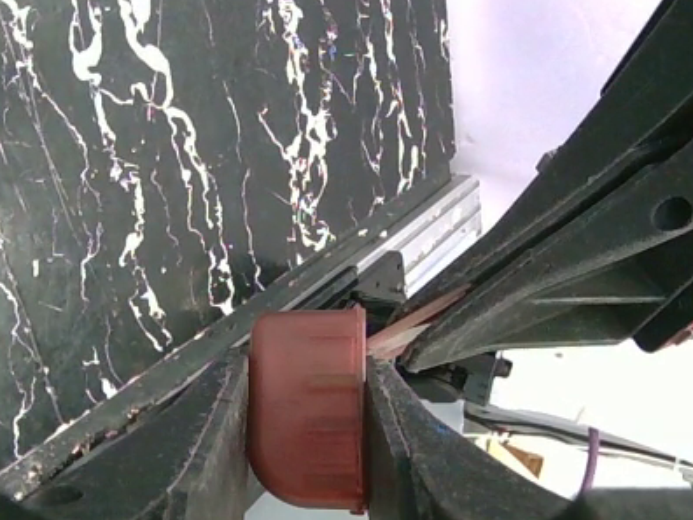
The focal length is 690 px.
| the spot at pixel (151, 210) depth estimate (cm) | 40.0 |
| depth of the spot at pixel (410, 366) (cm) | 20.1 |
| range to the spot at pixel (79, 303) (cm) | 36.4 |
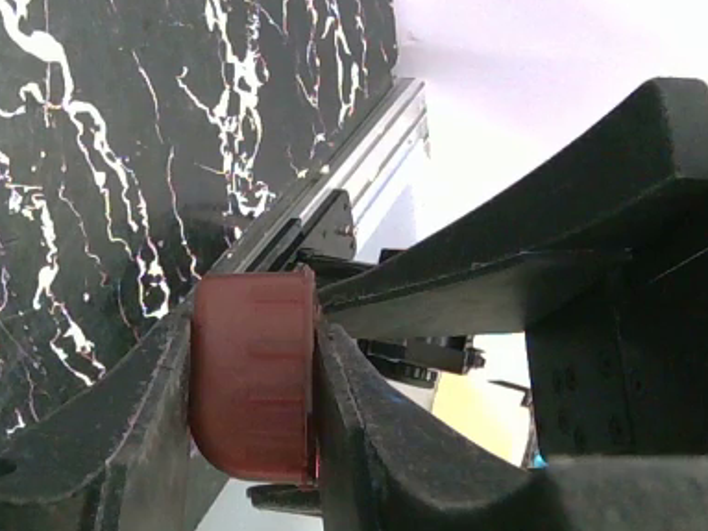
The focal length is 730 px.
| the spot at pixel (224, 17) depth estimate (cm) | 42.4 |
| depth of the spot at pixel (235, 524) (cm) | 53.4 |
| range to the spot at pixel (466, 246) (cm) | 16.8 |
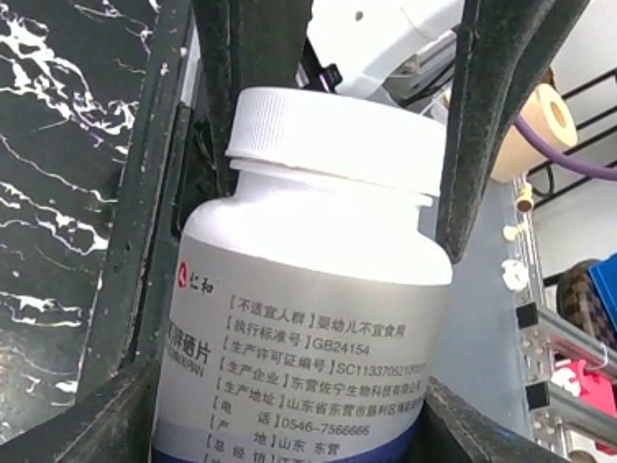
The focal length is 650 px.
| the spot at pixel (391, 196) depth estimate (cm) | 10.7 |
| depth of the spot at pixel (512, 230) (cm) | 90.4 |
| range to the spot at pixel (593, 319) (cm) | 123.1 |
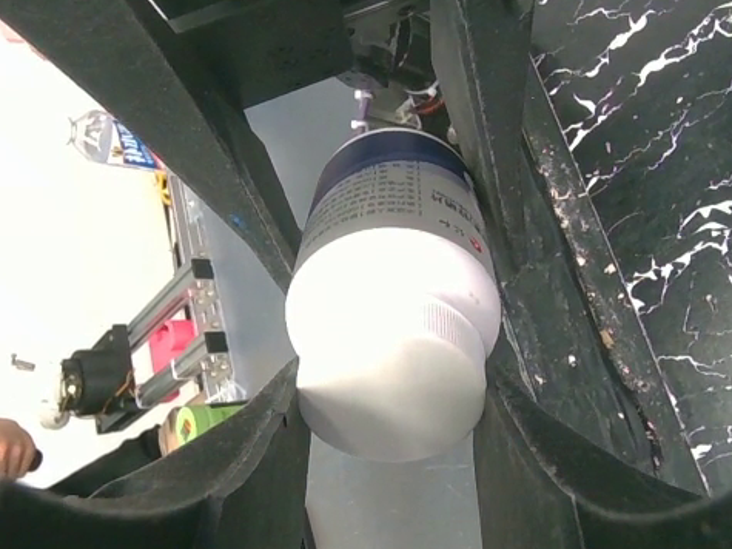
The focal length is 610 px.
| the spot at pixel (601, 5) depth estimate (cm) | 42.7 |
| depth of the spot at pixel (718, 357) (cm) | 35.7 |
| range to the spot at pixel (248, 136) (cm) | 16.2 |
